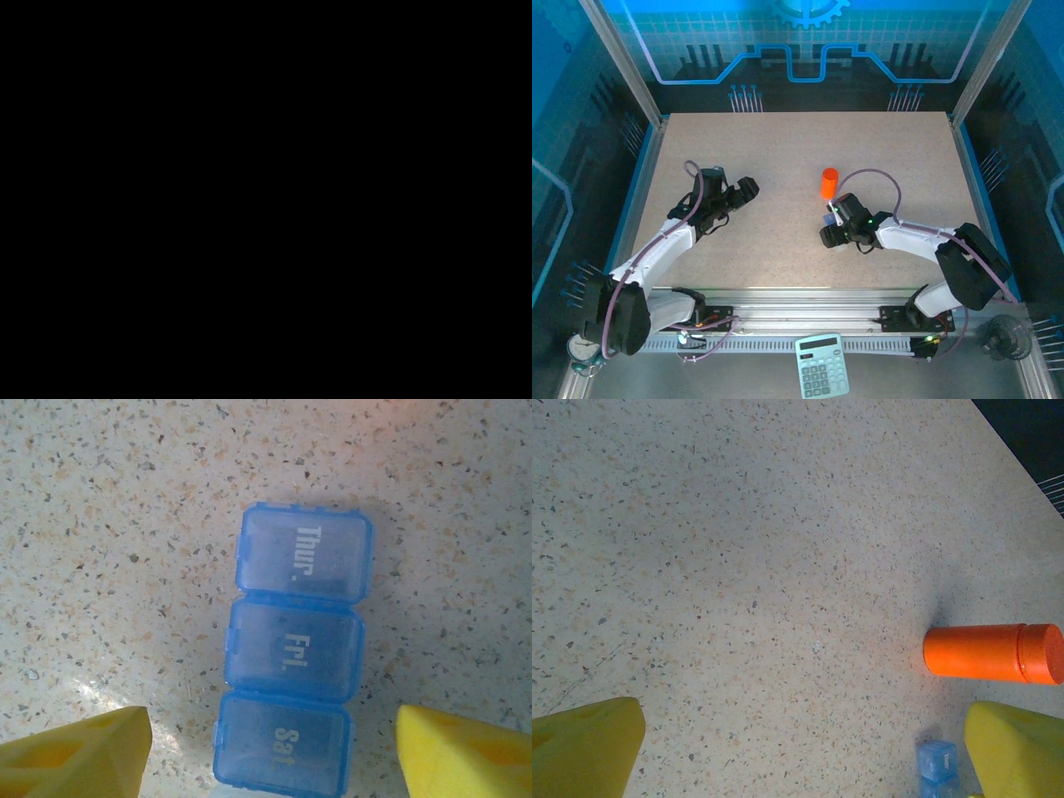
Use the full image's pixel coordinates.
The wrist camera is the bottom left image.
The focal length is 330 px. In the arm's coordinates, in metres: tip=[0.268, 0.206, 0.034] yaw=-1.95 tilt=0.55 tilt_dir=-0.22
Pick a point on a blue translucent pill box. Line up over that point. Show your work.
Blue translucent pill box: pixel (293, 652)
Spot straight below the gripper: (273, 718)
Gap right in the image ≈ 0.006 m
Gap up in the image ≈ 0.020 m
Image right, in the arm's axes = (cos(yaw), sin(yaw)) = (cos(-1.95), sin(-1.95)) = (-0.370, -0.929)
Image up, in the arm's axes = (-sin(yaw), cos(yaw)) = (0.929, -0.370)
Move = gap right · image right + gap up · image up = 0.006 · (-0.370, -0.929) + 0.020 · (0.929, -0.370) = (0.016, -0.013) m
New position = tip + move = (0.268, 0.206) + (0.016, -0.013) = (0.284, 0.193) m
Distance to move = √(0.016² + (-0.013)²) = 0.021 m
Lined up already (within 0.02 m)? 0.021 ≥ 0.02, so no
